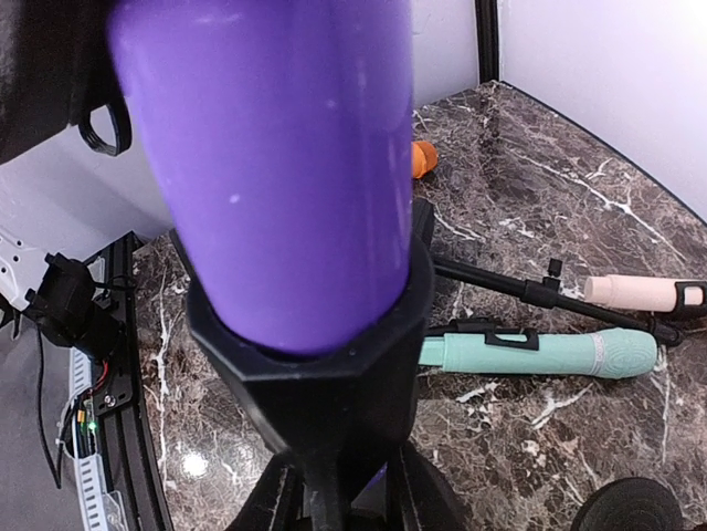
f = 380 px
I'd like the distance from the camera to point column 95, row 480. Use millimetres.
It's roughly 319 mm from the lens.

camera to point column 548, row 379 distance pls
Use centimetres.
About 29.6 cm.

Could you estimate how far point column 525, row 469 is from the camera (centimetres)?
It's about 25.7 cm away.

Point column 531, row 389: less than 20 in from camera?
Yes.

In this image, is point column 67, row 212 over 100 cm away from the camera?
No.

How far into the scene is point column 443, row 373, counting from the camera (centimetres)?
Approximately 32.7 cm.

